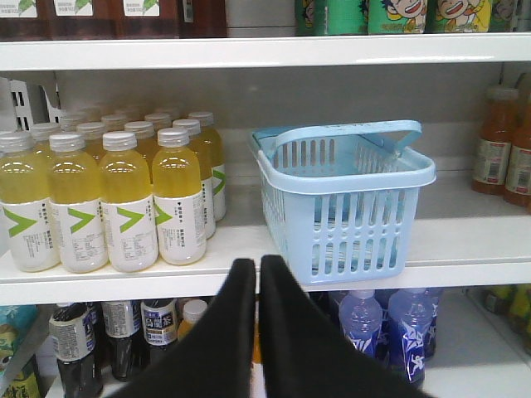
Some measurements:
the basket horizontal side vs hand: Right.
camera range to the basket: 48cm.
